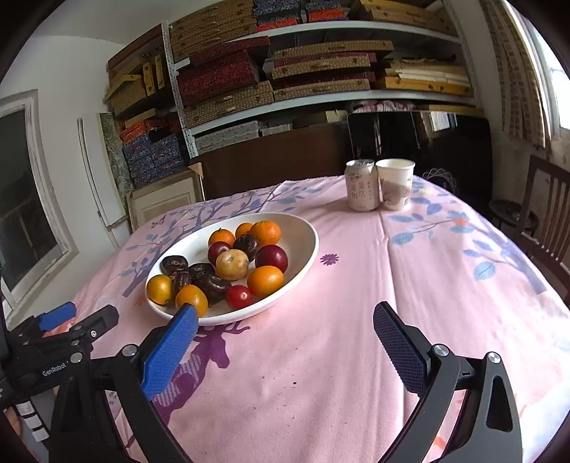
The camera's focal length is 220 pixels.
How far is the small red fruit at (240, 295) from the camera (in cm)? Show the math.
Real size ≈ 2.7 cm
Edges: (226, 301), (250, 292)
Size in the image = √((250 − 226)² + (301 − 292)²) = 26 px
Distance from the camera = focal length × real size / size in the image = 220 × 2.7 / 26 = 22.8 cm
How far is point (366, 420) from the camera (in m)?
0.111
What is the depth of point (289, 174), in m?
1.171
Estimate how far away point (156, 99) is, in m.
1.114
